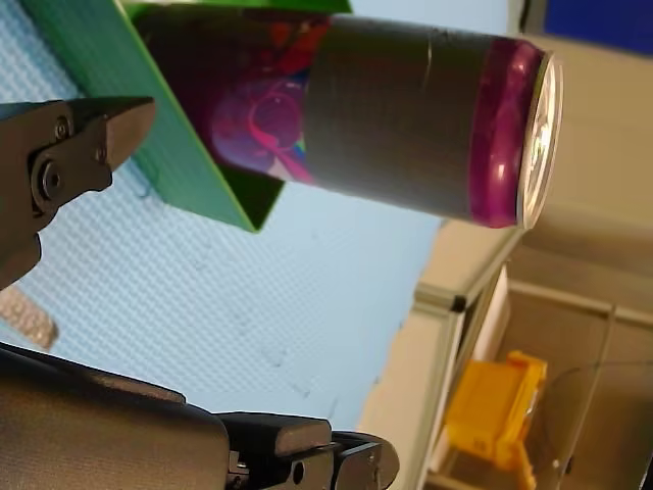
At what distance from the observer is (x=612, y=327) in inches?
82.67

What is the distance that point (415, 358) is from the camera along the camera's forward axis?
1792mm

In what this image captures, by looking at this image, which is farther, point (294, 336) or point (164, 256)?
point (294, 336)

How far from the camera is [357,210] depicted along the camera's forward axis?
0.56 metres

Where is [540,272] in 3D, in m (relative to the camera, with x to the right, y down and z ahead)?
(0.835, 0.204, 2.406)

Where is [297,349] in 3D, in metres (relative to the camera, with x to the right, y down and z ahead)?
(-0.001, 0.102, 0.539)

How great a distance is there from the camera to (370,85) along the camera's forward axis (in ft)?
0.76

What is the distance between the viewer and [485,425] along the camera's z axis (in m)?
1.91

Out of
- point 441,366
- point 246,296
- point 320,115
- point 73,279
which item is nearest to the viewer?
point 320,115

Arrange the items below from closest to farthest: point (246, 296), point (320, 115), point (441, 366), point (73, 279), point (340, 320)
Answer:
point (320, 115)
point (73, 279)
point (246, 296)
point (340, 320)
point (441, 366)

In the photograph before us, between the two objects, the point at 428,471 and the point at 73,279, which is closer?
the point at 73,279

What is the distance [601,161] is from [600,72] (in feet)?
1.10

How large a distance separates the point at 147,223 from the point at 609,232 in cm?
224.8

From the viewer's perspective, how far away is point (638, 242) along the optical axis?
224.9 centimetres

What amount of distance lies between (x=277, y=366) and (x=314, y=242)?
9.4cm

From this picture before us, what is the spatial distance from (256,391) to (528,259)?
215.3 centimetres

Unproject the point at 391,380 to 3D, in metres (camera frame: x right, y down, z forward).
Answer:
(0.238, 0.433, 1.842)

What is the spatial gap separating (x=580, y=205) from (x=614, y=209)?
0.431 ft

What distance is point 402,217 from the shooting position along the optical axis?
0.65 m

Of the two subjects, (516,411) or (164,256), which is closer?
(164,256)

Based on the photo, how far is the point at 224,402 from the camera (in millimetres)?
465

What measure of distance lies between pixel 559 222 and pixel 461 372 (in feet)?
2.45

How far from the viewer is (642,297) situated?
218.9cm
